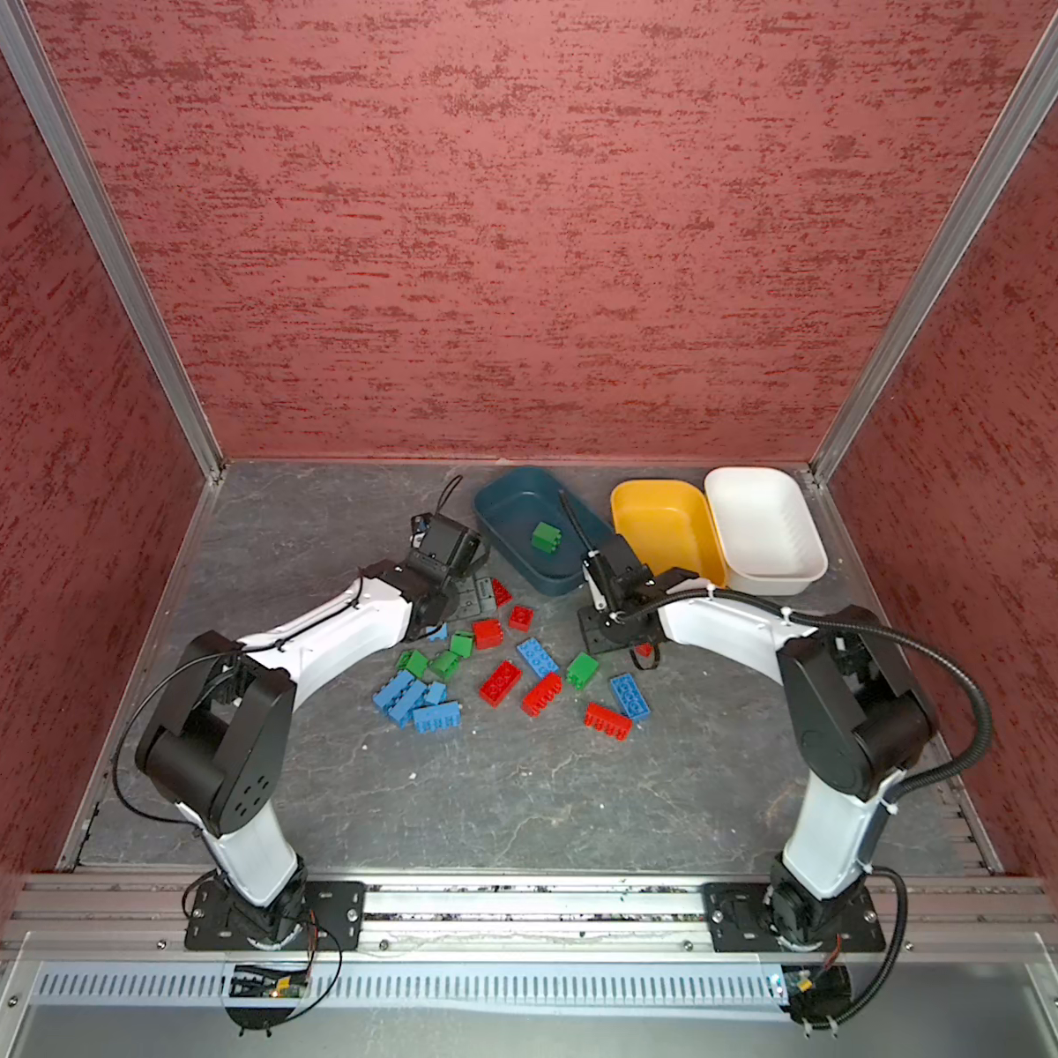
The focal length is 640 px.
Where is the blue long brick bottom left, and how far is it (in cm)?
(428, 718), 89.0 cm
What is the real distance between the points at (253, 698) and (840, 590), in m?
0.968
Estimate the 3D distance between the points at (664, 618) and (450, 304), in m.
0.596
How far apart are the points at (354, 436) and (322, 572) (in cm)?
29.0
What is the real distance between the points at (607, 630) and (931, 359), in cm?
65.9
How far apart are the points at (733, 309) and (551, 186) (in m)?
0.354
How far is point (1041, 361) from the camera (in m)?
0.781
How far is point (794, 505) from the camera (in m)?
1.118
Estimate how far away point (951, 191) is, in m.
0.876
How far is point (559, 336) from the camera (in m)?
1.043
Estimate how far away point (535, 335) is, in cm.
104.0
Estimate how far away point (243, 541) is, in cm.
112.5
